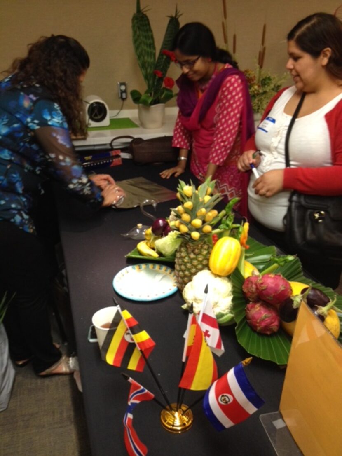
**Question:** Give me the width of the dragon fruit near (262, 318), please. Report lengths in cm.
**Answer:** 10.4 centimeters

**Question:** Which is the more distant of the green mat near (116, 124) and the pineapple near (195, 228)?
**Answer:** The green mat

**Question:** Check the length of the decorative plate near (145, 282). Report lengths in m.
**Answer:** 0.199 meters

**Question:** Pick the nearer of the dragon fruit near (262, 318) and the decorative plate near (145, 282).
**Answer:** The dragon fruit

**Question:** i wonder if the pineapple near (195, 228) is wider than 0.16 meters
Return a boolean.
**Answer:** False

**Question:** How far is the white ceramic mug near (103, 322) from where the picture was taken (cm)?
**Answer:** 145.6 centimeters

